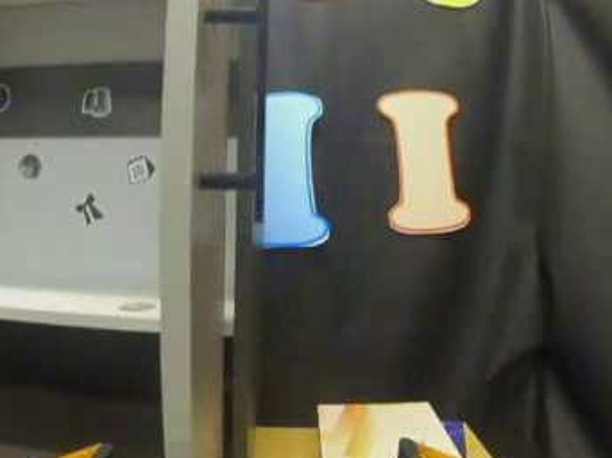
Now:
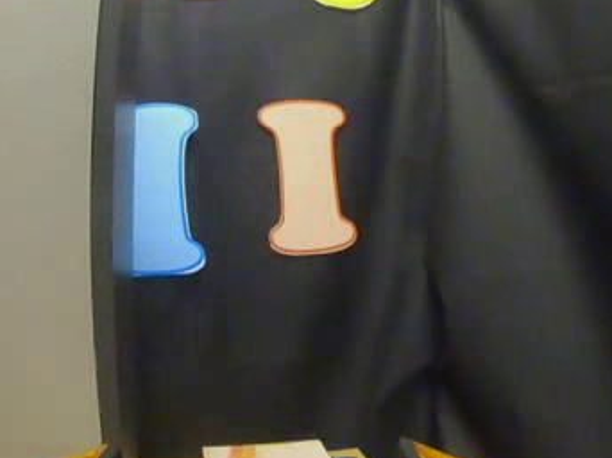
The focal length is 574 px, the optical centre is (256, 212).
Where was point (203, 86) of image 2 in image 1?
[327, 79]
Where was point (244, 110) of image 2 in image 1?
[365, 99]
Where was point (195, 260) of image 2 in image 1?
[320, 234]
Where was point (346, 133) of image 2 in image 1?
[459, 121]
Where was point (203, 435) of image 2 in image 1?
[320, 394]
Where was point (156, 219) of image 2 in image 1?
[285, 196]
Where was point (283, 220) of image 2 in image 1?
[402, 201]
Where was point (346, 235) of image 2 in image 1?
[461, 215]
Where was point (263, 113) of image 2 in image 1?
[382, 102]
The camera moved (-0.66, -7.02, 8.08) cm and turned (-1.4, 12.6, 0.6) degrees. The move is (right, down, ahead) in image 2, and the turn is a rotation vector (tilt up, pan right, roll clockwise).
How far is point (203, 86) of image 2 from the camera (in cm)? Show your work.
Match in image 1: (327, 79)
Lens distortion: too large to triangulate
Depth by eye ≈ 98.3 cm
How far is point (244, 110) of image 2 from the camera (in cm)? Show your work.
Match in image 1: (365, 99)
Lens distortion: too large to triangulate
Depth by eye ≈ 100.3 cm
